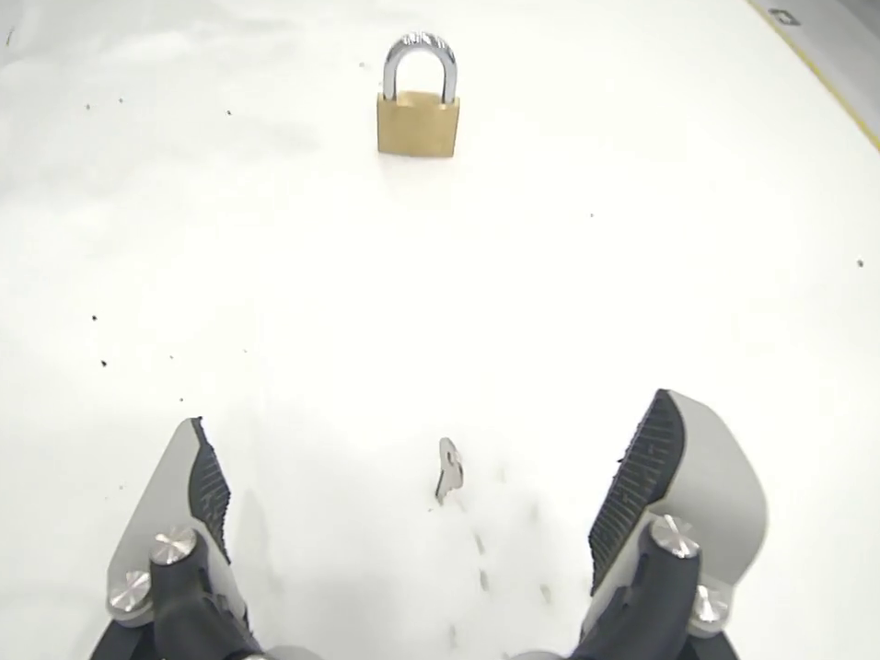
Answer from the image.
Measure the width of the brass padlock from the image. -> 3.8cm
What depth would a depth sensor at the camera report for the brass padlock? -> 24.1cm
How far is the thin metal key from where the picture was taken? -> 18.7cm
